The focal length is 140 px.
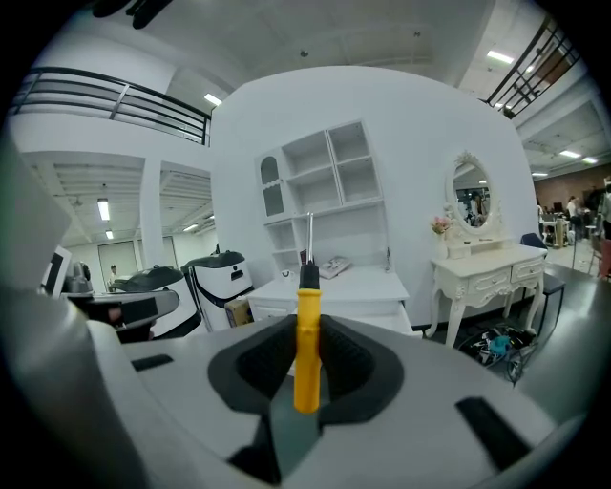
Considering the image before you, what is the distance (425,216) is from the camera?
98.5cm

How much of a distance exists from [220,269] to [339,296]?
107.5cm

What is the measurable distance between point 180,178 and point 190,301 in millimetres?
2445

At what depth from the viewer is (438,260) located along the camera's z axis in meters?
0.93

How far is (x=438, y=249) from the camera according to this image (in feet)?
3.03

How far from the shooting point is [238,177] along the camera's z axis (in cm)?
165.7

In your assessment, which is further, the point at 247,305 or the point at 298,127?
the point at 298,127

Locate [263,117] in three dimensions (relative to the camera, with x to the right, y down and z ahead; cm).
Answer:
(-57.2, -156.0, 141.3)

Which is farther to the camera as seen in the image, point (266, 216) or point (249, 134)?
point (249, 134)

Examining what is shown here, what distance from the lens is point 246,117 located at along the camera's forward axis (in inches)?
59.65

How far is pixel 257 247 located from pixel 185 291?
2.961 ft

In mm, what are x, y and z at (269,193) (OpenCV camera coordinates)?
(-345, -437, 1202)

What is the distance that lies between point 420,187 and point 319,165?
0.91 meters

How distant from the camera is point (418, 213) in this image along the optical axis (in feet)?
3.29

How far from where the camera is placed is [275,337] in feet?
0.26

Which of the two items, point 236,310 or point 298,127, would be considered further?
point 298,127

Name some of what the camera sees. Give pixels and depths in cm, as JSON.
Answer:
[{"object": "yellow-handled screwdriver", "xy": [306, 329], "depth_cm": 10.0}]

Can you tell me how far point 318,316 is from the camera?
0.10m
